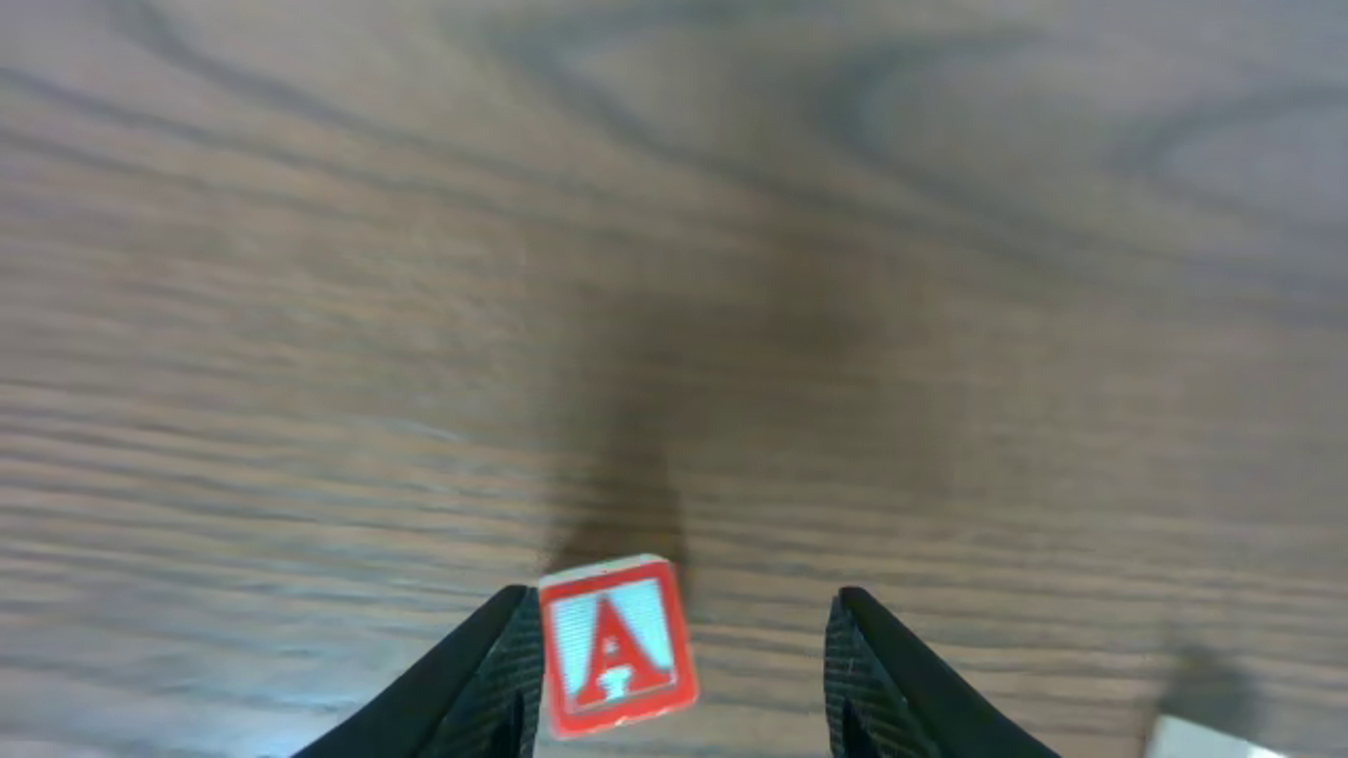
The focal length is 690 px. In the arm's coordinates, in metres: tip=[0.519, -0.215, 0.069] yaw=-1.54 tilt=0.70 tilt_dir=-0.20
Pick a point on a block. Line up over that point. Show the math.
Block: at (613, 647)
Going straight down, the gripper lands at: (634, 594)
Offset right in the image: about -0.003 m
Offset up in the image: about -0.010 m
Image right, in the arm's axes = (cos(yaw), sin(yaw)) = (cos(-1.54), sin(-1.54)) = (0.031, -1.000)
Image up, in the arm's axes = (-sin(yaw), cos(yaw)) = (1.000, 0.031)
Move = offset right * image right + offset up * image up = -0.003 * (0.031, -1.000) + (-0.010) * (1.000, 0.031) = (-0.010, 0.003) m
Target = tip + move = (0.519, -0.215) + (-0.010, 0.003) = (0.509, -0.212) m
Distance to move = sqrt((-0.010)^2 + 0.003^2) = 0.010 m
Lined up before the move (within 0.02 m)? 0.010 < 0.02, so yes
